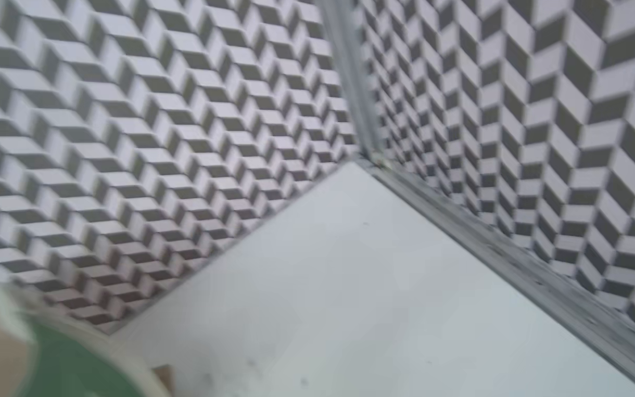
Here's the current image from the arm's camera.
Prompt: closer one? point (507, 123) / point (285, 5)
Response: point (507, 123)

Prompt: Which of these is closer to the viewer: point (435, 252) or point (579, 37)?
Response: point (579, 37)

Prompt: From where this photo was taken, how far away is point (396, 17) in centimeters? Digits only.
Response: 38.5

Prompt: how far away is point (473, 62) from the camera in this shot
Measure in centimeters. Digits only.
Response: 32.8

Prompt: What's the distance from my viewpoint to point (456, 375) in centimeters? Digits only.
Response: 30.3

